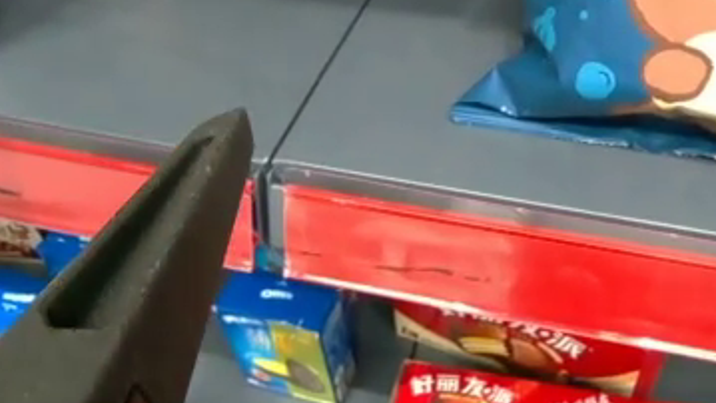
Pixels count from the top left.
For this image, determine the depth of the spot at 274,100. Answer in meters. Around 0.310 m.
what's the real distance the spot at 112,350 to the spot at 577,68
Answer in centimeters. approx 20.1 cm
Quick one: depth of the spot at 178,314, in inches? 3.7 in from the camera.
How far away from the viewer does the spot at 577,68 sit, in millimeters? About 234 mm from the camera.
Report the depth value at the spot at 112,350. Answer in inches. Close to 3.0 in.
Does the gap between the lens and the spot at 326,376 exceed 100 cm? no
